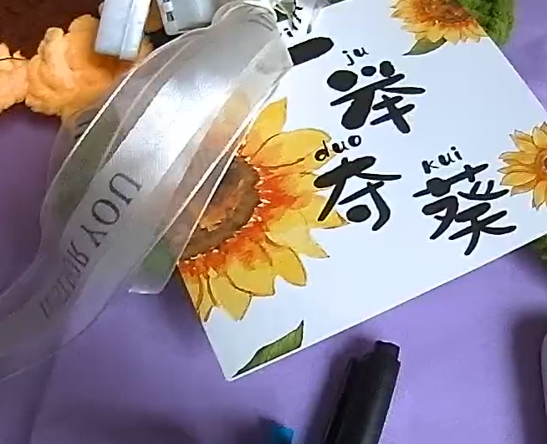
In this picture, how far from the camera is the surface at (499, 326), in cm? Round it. 13 cm or so.
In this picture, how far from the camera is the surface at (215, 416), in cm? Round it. 13 cm or so.
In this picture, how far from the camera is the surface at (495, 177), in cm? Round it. 12 cm or so.
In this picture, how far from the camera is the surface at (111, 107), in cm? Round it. 11 cm or so.
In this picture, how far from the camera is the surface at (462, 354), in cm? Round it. 13 cm or so.
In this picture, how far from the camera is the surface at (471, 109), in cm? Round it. 13 cm or so.
